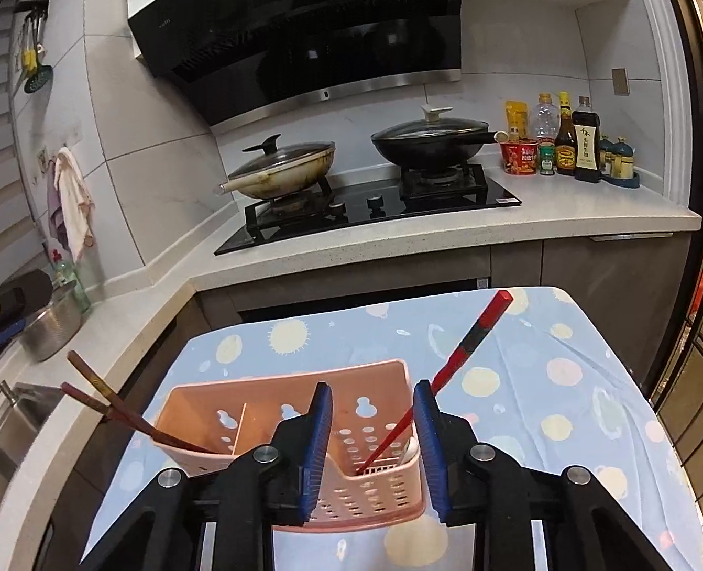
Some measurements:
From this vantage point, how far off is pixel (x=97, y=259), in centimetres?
72.6 cm
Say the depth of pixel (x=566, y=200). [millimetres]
636 mm
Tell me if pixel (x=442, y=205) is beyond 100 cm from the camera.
No
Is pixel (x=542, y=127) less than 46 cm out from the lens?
No
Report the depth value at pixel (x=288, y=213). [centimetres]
87.9 cm
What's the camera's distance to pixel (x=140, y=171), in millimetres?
711 mm
